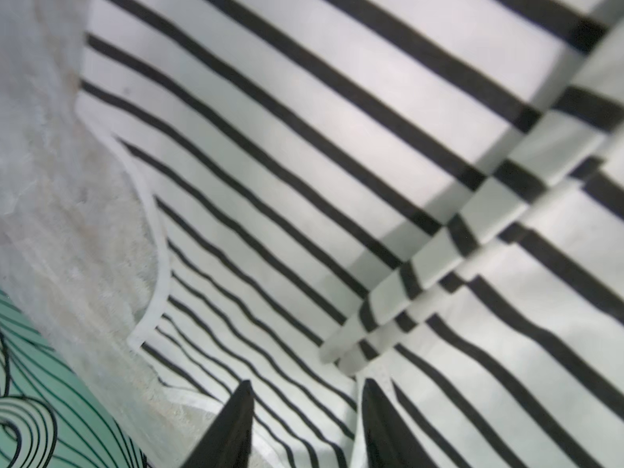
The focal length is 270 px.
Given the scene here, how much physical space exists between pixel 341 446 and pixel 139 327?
0.17 m

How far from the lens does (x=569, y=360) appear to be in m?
0.09

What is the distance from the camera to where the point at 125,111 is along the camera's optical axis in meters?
0.14

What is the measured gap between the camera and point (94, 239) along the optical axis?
0.616 feet

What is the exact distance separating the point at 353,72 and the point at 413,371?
11.1cm

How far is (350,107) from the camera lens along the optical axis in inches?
3.54

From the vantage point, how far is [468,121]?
0.08 meters

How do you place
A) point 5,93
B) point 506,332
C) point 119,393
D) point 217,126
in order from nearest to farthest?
point 506,332, point 217,126, point 5,93, point 119,393

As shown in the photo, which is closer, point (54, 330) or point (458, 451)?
point (458, 451)

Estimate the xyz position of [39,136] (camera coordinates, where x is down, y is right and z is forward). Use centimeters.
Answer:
(-6.1, -18.2, 17.5)

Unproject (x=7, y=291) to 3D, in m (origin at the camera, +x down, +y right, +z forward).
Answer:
(0.064, -0.362, 0.308)

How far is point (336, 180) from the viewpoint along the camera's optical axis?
10.1 cm

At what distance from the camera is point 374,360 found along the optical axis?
0.12 meters

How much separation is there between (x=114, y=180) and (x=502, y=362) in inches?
8.27

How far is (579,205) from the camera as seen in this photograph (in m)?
0.07

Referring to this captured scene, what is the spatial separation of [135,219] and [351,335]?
0.14 metres

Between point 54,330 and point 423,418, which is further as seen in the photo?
point 54,330

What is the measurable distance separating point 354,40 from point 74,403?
46.6 centimetres

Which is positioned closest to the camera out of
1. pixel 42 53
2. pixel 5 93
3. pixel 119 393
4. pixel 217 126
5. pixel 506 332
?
pixel 506 332

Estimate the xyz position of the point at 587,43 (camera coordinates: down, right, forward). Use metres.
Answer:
(-0.041, 0.064, 0.063)

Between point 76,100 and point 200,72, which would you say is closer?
point 200,72

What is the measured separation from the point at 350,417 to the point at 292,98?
0.475 ft

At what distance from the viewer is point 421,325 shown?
0.341ft
